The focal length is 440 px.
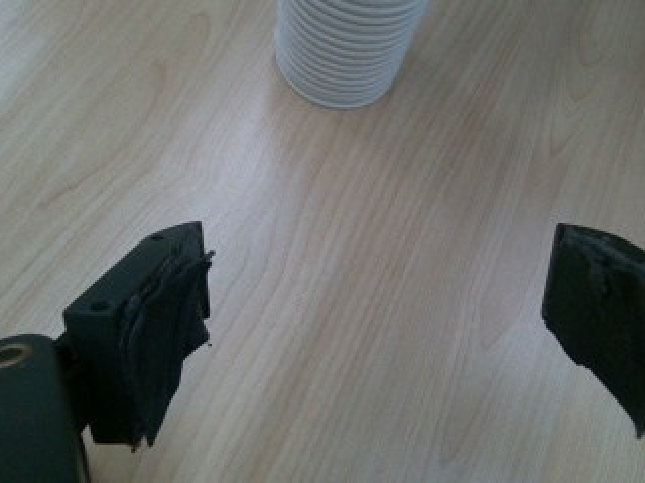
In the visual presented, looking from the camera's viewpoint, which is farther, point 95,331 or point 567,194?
point 567,194

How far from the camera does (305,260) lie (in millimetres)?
221

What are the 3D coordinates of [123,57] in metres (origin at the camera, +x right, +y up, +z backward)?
(-0.108, 0.101, -0.240)

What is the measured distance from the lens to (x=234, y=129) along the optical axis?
0.237 meters

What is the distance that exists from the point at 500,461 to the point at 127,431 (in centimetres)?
19.5

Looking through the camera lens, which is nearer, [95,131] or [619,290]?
[619,290]

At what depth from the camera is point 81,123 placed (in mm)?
226

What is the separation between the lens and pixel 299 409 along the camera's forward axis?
20.1cm

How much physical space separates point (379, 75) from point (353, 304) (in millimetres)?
121

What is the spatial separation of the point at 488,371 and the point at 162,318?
0.188m

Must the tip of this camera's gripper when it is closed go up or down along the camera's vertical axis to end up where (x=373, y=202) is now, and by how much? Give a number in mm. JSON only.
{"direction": "up", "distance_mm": 23}

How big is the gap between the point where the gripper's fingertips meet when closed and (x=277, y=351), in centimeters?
11.3

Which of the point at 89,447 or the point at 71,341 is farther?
the point at 89,447

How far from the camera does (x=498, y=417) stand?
21.1cm

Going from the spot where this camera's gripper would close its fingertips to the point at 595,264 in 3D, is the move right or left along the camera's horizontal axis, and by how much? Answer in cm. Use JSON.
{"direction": "right", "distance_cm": 3.7}

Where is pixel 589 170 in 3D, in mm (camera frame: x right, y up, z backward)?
(163, 44, -261)

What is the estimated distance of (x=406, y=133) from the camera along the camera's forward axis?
0.250 meters

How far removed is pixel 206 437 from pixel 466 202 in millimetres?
178

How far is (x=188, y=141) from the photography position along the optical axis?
231mm

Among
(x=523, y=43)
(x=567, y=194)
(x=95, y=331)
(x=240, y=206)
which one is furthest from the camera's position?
(x=523, y=43)

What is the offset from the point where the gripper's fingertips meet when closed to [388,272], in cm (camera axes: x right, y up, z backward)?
(2.1, -1.4, -11.4)

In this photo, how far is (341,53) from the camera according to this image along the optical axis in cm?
20.7

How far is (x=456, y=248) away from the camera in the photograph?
0.234 meters

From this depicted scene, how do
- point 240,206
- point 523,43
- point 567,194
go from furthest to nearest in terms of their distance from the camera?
point 523,43
point 567,194
point 240,206

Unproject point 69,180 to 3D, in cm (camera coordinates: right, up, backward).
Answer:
(-12.4, 3.0, -21.7)

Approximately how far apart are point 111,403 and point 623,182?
29.8 cm

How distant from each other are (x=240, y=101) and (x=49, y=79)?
99 mm
